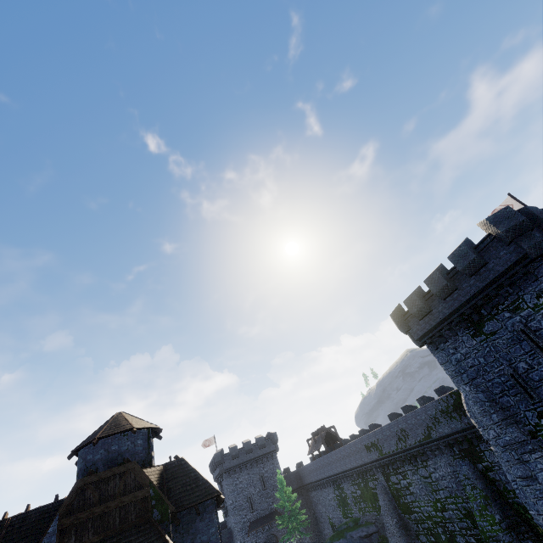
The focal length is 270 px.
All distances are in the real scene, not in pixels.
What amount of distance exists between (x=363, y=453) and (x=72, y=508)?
30304 mm

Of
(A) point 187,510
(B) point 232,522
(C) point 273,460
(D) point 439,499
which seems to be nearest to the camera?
(A) point 187,510

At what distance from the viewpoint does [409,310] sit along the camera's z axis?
21281 mm

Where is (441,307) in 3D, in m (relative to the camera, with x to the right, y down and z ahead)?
(12.16, 2.58, 19.41)

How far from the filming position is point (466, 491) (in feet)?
70.5

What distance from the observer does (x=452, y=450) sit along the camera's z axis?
23.4m

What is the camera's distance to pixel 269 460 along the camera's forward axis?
48.9m

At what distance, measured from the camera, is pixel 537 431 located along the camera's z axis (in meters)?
15.4

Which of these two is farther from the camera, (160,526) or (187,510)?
(187,510)

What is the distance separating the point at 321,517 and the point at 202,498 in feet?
128

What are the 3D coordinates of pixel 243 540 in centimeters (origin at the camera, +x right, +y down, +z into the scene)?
(-418, 4074, 4119)

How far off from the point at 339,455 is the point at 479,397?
2690 cm

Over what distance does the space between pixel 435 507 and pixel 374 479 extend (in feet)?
27.5

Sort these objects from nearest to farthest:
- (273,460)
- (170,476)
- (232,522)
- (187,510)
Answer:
1. (187,510)
2. (170,476)
3. (232,522)
4. (273,460)

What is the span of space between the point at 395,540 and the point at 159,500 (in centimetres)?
2721

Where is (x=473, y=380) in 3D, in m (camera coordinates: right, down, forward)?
(13.65, 7.35, 18.31)

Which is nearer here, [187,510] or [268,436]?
[187,510]

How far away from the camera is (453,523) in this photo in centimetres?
2389

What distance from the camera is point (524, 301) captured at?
15422 millimetres

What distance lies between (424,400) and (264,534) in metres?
34.5

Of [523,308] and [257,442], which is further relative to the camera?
[257,442]

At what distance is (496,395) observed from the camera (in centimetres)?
1712

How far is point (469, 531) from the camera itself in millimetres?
22625
